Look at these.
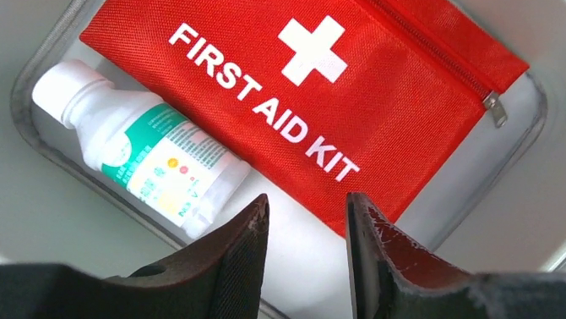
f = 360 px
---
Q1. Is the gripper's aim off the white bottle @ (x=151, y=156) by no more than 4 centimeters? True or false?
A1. false

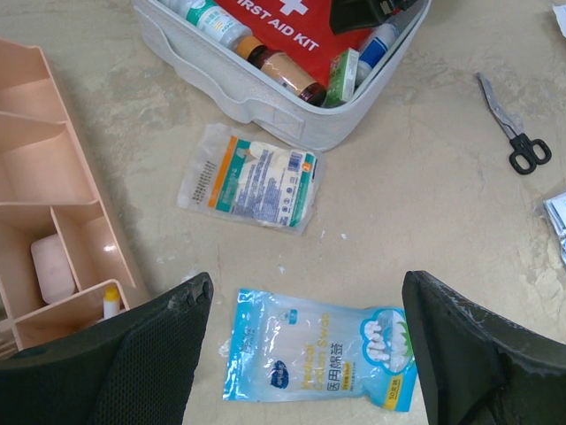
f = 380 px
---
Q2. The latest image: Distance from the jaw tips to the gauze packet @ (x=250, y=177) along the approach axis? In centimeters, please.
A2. approximately 20.2 centimeters

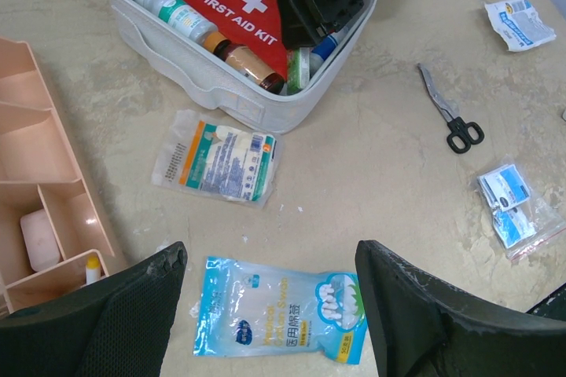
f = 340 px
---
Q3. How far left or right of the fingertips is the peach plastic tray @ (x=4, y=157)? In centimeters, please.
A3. left 26.5 centimeters

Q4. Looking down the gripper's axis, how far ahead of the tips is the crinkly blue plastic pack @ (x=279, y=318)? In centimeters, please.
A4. approximately 5.1 centimeters

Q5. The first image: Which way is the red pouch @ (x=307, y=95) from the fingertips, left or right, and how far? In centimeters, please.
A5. left 0.5 centimeters

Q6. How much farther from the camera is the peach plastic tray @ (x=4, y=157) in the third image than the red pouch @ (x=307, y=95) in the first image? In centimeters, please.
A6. 12.9 centimeters

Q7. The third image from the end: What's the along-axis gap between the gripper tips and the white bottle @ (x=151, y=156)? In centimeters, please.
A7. approximately 2.2 centimeters

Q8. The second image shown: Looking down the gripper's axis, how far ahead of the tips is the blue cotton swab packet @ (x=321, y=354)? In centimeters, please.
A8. approximately 5.5 centimeters

